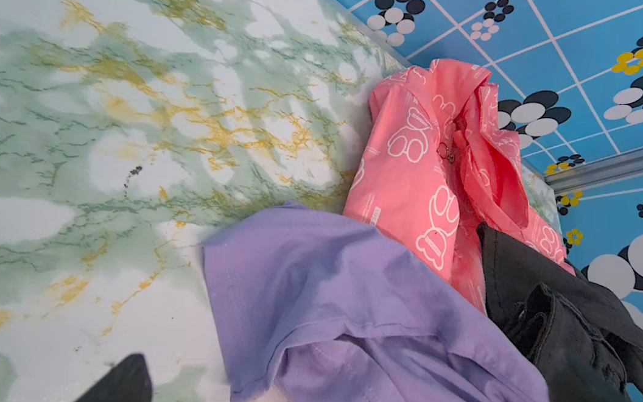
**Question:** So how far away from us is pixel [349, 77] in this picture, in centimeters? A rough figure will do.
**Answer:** 44 cm

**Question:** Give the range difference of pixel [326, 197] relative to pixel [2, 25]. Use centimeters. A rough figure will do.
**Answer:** 15 cm

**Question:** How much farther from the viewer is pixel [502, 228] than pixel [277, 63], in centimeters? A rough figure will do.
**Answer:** 10 cm

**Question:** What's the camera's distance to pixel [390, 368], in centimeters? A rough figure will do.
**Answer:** 31 cm

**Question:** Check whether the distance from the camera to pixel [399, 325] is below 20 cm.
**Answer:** no

